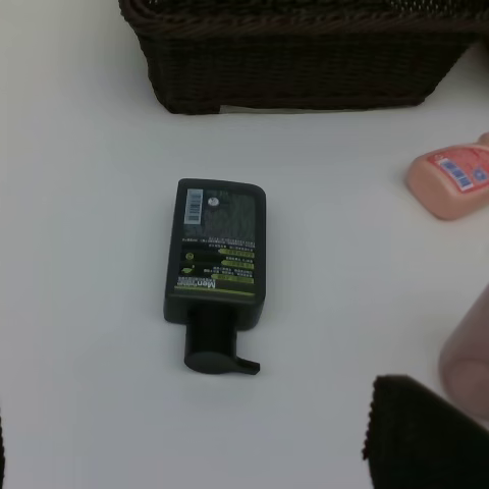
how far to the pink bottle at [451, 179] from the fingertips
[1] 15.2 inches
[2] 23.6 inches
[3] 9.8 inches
[1] 15.2 inches
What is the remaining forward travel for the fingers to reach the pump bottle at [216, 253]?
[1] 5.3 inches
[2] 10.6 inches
[2] 10.6 inches
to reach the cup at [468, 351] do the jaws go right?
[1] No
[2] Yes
[2] Yes
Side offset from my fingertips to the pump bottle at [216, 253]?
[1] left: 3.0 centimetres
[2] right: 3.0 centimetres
[2] right: 3.0 centimetres
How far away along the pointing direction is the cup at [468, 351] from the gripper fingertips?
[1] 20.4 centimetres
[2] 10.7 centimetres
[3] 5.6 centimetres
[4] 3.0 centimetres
[1] 20.4 centimetres
